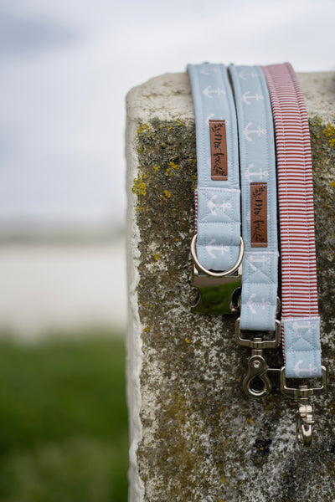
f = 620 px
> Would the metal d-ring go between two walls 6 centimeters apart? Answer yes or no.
Yes.
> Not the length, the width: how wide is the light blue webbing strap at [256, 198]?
About 2.2 centimeters.
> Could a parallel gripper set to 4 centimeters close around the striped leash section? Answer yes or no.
Yes.
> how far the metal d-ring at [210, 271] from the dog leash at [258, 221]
About 4.7 centimeters.
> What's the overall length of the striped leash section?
About 21.2 centimeters.
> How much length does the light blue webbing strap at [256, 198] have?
About 17.6 centimeters.
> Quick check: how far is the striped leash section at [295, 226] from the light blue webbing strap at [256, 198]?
About 3.2 centimeters.
